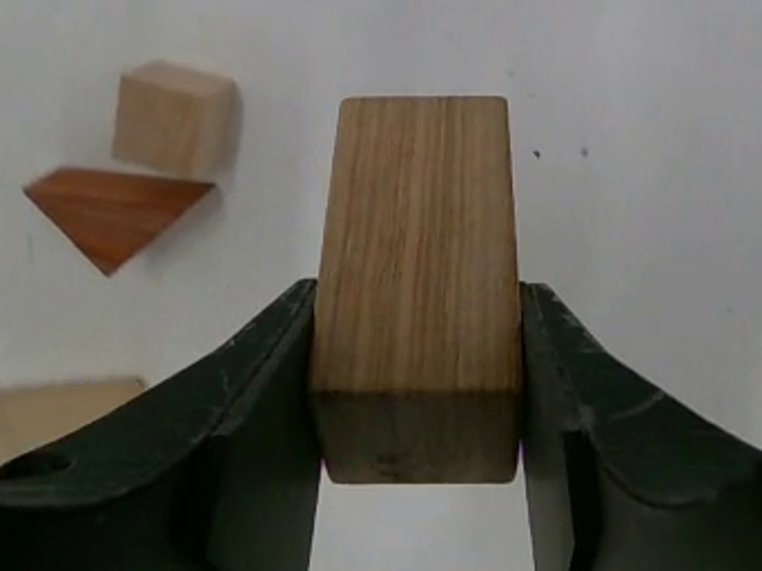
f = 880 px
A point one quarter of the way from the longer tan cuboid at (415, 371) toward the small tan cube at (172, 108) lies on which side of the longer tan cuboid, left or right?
left
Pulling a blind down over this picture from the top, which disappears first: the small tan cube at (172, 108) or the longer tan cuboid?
the small tan cube
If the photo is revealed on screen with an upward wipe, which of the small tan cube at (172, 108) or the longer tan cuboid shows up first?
the longer tan cuboid
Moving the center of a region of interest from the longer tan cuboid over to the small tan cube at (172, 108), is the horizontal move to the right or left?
left
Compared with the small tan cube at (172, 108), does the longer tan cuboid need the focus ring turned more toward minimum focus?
yes
